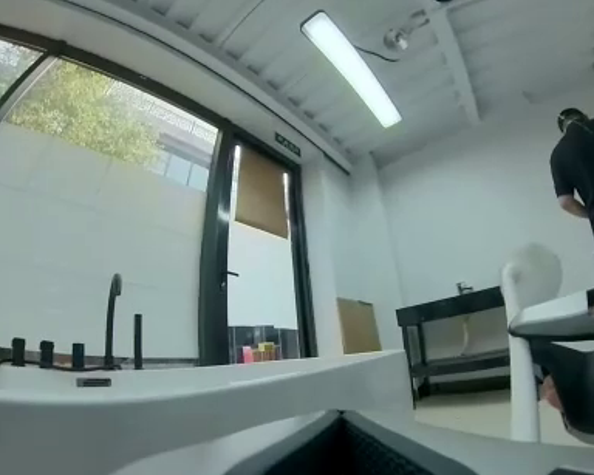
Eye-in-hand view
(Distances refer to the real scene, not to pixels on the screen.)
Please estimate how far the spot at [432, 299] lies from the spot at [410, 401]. 173cm
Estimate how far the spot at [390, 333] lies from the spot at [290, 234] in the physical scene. 136cm
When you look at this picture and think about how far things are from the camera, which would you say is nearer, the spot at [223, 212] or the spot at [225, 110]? the spot at [223, 212]
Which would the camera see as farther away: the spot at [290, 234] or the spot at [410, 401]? the spot at [290, 234]
